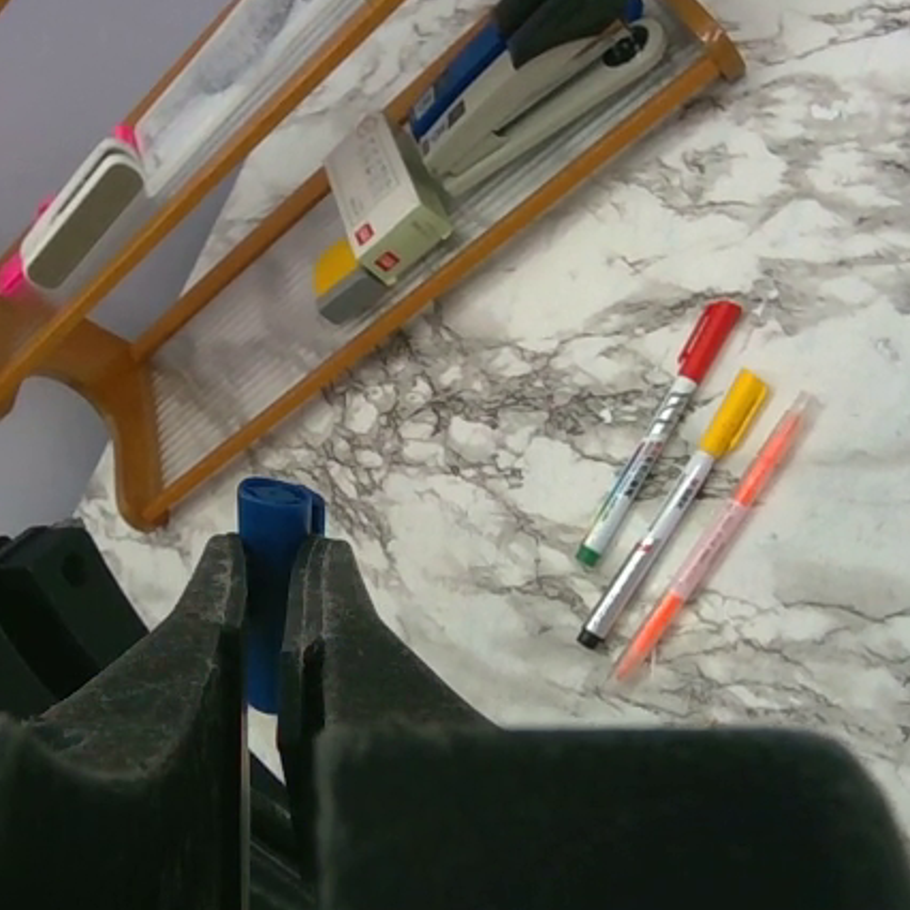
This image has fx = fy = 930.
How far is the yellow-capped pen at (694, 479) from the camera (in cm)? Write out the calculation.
Real size ≈ 14.2 cm
Edge pixels: (592, 647), (757, 378)
Size in pixels = √((757 − 592)² + (647 − 378)²) = 316 px
Distance from the camera = focal length × real size / size in pixels = 930 × 14.2 / 316 = 41.8 cm
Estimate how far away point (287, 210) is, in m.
0.713
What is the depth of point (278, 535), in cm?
13.8
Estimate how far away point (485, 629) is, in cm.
47.0
